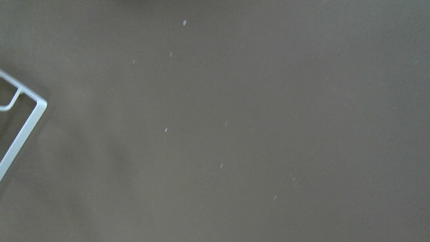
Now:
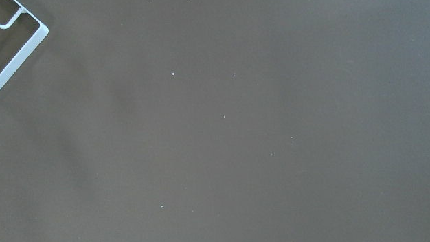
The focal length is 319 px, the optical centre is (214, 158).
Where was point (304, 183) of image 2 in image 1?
[313, 224]
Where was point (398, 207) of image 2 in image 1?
[421, 240]
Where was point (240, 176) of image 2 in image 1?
[244, 224]
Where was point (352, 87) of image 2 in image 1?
[353, 118]
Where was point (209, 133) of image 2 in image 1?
[208, 183]
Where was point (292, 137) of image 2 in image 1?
[294, 178]
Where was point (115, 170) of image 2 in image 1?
[122, 230]
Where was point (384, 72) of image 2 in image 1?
[386, 97]
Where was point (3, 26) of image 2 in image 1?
[5, 108]
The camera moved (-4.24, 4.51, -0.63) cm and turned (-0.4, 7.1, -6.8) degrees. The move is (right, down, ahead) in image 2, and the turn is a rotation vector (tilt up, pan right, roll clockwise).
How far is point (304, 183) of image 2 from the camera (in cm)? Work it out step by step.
Match in image 1: (313, 224)
Lens distortion: small
With the camera's turn undone = (313, 224) rotated by (0.4, -7.1, 6.8) degrees = (263, 228)
Shift in y = 228 − 183 = 45 px
Pixels from centre = 228 − 158 = 70 px
Depth = (focal length × move down − pixels from centre × move ahead) ÷ shift = (319 × 4.51 − 70 × (-0.63)) ÷ 45 = (1438.69 − (-44.1)) ÷ 45 = 1482.79 ÷ 45 = 33.0 cm
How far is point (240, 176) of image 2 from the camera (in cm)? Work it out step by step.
Match in image 1: (244, 224)
Lens distortion: small
With the camera's turn undone = (244, 224) rotated by (0.4, -7.1, 6.8) degrees = (197, 222)
Shift in y = 222 − 176 = 46 px
Pixels from centre = 222 − 158 = 64 px
Depth = (focal length × move down − pixels from centre × move ahead) ÷ shift = (319 × 4.51 − 64 × (-0.63)) ÷ 46 = (1438.69 − (-40.32)) ÷ 46 = 1479.01 ÷ 46 = 32.2 cm
